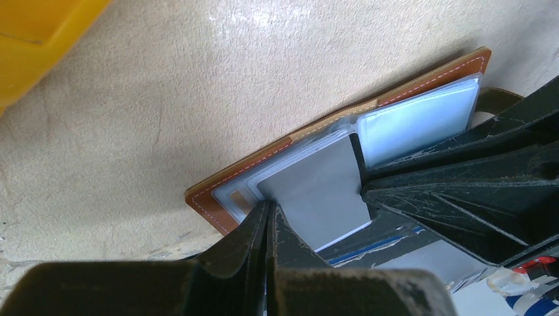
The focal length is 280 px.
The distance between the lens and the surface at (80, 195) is 11.1 cm.
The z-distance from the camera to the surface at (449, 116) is 15.1 cm.
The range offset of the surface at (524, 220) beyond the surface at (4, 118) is 5.5 cm.
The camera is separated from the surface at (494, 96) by 16.4 cm.
